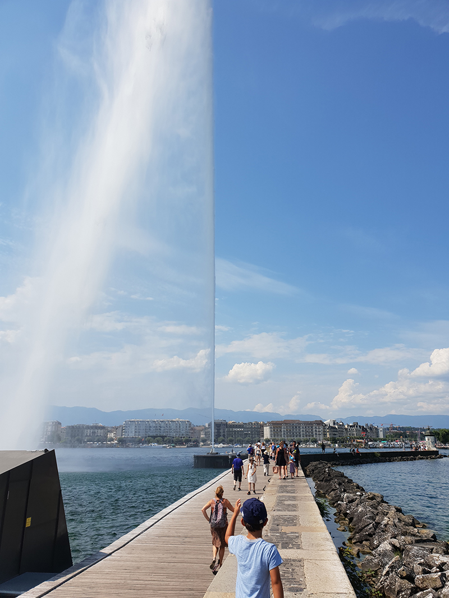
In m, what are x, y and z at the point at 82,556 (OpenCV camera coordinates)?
(-4.95, 9.01, 14.30)

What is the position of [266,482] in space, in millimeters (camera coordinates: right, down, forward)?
(2374, 10315, 22969)

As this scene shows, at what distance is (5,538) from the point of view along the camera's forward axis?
897cm

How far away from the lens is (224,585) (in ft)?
22.0

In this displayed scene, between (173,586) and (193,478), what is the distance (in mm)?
40211

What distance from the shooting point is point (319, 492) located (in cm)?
3106

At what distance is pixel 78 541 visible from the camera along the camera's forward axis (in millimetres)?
16719

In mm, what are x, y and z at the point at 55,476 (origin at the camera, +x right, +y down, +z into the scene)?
(-4454, 4683, 10789)

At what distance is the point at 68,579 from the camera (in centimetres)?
815

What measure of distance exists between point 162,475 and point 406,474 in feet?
103

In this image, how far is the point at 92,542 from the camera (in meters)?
16.4

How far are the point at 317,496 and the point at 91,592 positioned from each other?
25267 millimetres

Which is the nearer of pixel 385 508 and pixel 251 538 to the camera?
pixel 251 538

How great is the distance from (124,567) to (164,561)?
3.10 feet

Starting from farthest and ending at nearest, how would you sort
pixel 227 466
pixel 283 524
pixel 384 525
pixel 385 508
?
1. pixel 227 466
2. pixel 385 508
3. pixel 384 525
4. pixel 283 524

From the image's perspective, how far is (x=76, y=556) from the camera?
14.4 metres

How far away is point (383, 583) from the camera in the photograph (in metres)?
10.1

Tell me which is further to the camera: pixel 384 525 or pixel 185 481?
pixel 185 481

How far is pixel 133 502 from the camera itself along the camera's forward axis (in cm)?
2739

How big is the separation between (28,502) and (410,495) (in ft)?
109

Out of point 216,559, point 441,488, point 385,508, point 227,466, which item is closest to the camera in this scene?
point 216,559

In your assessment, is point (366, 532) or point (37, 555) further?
point (366, 532)

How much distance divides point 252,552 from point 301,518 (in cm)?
997
